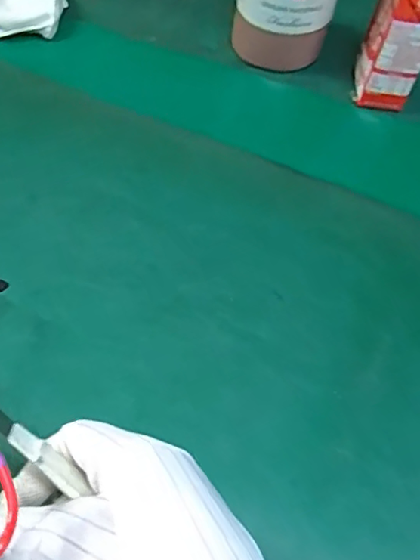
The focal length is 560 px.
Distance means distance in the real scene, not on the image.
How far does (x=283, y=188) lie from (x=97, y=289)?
0.174 meters

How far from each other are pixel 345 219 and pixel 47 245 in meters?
0.230

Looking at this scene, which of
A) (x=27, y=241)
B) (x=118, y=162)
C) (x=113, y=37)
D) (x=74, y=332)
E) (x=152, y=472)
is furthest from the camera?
(x=113, y=37)

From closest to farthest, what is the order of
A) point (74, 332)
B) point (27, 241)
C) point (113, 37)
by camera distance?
point (74, 332) < point (27, 241) < point (113, 37)

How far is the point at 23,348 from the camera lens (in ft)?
1.181

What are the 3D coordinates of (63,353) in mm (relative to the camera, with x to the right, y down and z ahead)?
(-97, 48, 363)

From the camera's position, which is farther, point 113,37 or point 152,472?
point 113,37

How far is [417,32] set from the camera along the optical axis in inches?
19.23

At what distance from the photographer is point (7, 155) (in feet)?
1.507

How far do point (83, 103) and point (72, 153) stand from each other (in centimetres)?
6.4

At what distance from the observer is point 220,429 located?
1.134ft

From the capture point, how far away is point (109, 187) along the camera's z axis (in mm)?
456

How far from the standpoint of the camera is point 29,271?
0.399 metres

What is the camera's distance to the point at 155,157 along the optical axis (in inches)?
18.87

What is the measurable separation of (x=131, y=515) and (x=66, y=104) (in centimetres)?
39.0

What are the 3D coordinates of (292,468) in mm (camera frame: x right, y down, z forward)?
(48, 112, 340)

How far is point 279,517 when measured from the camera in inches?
12.59

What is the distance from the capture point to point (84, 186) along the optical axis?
0.452 m

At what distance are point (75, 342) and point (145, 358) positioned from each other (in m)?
0.049

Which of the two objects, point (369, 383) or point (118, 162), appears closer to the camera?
point (369, 383)

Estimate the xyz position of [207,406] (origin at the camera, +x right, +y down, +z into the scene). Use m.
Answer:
(-0.002, 0.079, 0.352)

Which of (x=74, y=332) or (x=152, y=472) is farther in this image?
(x=74, y=332)

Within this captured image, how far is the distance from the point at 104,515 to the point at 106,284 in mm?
205
